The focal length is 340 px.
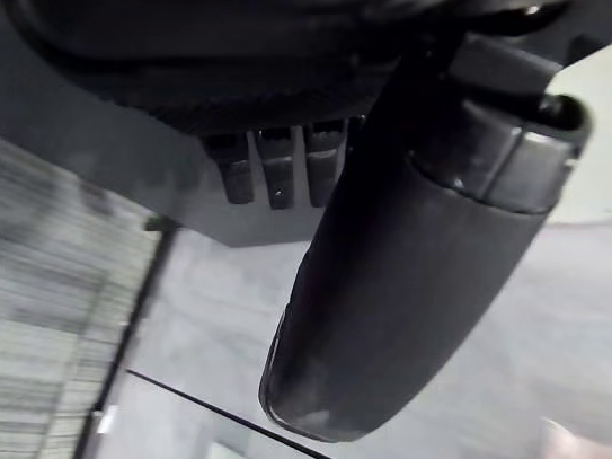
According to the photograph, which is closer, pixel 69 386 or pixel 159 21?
pixel 159 21

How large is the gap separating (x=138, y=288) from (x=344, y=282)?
803mm

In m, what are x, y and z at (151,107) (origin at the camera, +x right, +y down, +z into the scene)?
(-0.030, -0.023, 0.065)

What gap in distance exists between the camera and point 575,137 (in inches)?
1.60

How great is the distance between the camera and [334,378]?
6.5 cm

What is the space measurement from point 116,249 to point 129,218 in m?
0.07

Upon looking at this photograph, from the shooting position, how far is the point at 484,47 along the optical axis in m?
0.04

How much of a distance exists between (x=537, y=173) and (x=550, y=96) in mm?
11

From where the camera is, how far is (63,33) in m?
0.05

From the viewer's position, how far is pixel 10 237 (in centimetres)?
57.9

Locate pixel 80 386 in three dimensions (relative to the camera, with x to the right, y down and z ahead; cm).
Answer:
(-43.8, 30.5, 66.9)

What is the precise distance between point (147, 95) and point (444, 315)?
6.3 cm

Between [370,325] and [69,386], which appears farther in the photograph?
[69,386]

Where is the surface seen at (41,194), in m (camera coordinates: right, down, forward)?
(-0.476, -0.063, 0.616)

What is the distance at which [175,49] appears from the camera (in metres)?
0.05

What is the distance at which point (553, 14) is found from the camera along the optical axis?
0.04 meters

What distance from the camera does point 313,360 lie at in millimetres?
65

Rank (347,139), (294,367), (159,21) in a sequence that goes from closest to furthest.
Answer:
(159,21) < (294,367) < (347,139)

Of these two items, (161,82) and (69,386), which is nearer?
(161,82)

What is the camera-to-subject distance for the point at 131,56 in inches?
2.05

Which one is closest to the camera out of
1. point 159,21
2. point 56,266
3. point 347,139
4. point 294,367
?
point 159,21

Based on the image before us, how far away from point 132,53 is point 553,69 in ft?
0.19

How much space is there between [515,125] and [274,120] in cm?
4.8
